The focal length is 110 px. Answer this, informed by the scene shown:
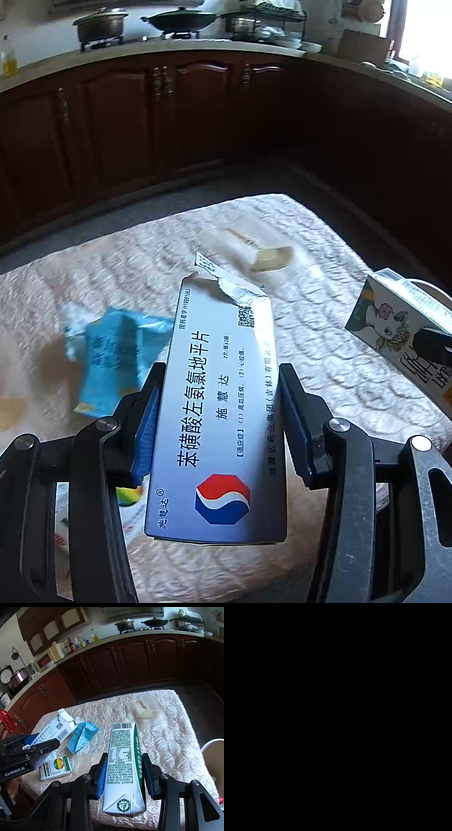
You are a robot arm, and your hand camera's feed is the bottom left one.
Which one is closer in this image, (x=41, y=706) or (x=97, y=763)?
(x=97, y=763)

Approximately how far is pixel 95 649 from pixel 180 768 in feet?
4.377

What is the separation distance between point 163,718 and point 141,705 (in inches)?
4.18

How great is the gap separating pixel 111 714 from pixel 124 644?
104.1cm

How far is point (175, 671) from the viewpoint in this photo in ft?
3.719

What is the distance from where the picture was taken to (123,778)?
8.0 cm

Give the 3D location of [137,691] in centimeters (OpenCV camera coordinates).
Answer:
(33.9, -38.8, 141.4)

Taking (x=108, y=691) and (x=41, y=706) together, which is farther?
(x=108, y=691)

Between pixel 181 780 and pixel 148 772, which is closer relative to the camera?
pixel 148 772

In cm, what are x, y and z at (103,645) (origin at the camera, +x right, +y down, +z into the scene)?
(-12.3, -85.5, 102.6)

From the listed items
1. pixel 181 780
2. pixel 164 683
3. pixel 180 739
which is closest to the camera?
pixel 181 780

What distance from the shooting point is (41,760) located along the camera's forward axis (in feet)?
0.466

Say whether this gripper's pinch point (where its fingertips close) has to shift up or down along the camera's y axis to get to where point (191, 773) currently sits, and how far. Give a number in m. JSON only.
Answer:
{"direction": "down", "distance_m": 0.055}

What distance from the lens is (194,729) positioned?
0.754 meters

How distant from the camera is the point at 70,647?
1.247 m

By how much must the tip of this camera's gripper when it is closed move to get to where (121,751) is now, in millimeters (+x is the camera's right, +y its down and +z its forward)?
(-4, -15, -18)

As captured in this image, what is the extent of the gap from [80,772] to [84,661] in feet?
4.230

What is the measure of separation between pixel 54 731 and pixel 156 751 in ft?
0.757

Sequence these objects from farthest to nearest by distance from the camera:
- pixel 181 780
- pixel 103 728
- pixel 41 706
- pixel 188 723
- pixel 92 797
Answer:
pixel 41 706, pixel 103 728, pixel 188 723, pixel 181 780, pixel 92 797

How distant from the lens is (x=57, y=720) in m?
0.185

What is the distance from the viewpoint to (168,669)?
1.136 m

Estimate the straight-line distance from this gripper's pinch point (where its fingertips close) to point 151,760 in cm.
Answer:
13.7

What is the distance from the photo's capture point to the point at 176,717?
0.283 m

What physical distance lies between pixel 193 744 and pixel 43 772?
16.33 inches

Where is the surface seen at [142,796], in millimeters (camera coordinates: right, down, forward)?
(22, 60, 64)

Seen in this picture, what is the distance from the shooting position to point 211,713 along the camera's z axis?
0.777 meters

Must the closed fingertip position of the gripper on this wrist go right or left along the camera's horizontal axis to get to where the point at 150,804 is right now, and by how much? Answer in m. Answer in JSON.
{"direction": "right", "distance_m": 0.048}
